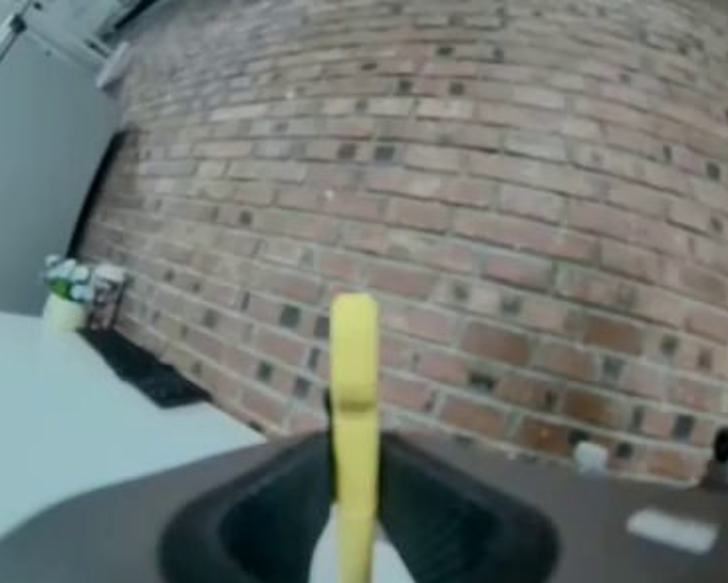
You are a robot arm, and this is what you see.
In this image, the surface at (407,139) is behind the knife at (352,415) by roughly 43.8 cm.
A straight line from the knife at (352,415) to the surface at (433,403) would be 39.1 cm long.
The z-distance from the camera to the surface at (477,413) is 42.6 cm.
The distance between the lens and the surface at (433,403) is 44.7 cm.
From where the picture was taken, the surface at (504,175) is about 47.2 cm away.
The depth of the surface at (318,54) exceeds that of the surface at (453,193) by 15.7 cm.
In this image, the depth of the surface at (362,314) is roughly 9.6 cm.
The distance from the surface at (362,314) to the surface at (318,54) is 84.4 cm.
